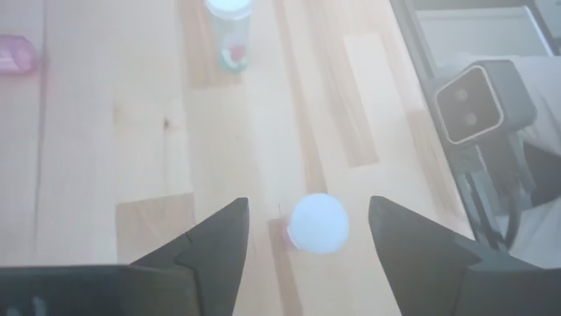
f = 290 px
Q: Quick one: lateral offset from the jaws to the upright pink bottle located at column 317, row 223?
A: Right 5 mm.
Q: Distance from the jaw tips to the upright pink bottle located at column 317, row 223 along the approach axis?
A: Approximately 11 mm.
